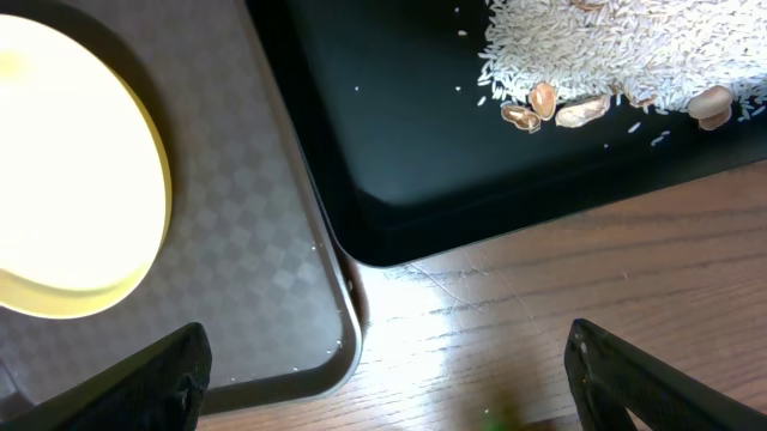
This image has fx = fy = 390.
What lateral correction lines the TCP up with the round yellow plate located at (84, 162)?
Left 19.2 cm.
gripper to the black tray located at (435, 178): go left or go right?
Right.
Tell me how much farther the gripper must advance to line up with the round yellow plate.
16.7 cm.
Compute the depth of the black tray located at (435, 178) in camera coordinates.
22.7 cm.
